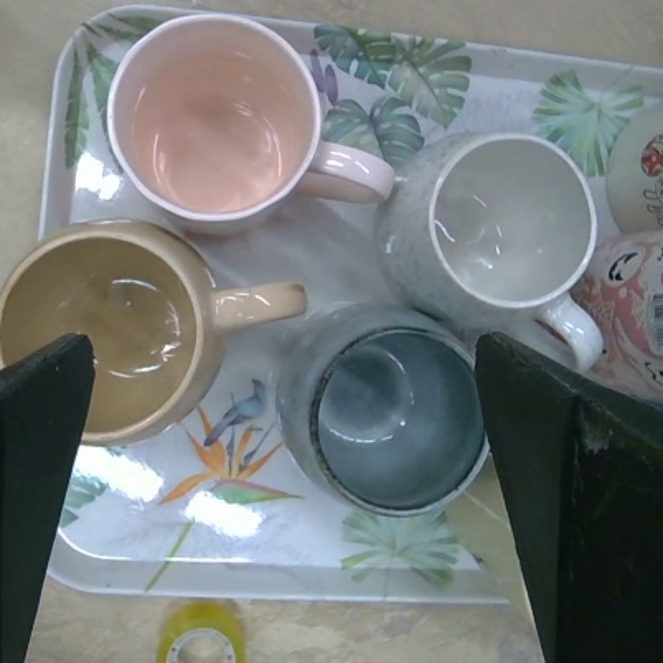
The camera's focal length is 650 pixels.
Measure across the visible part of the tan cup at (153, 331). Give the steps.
Actual span: about 8.8 cm
Edge pixels: (65, 230), (205, 390)
Span in pixels = sqrt((205 - 65)^2 + (390 - 230)^2) = 213 px
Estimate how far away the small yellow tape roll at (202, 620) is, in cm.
35.3
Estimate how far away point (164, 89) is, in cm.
29.7
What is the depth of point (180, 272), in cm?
26.2
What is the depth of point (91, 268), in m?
0.296
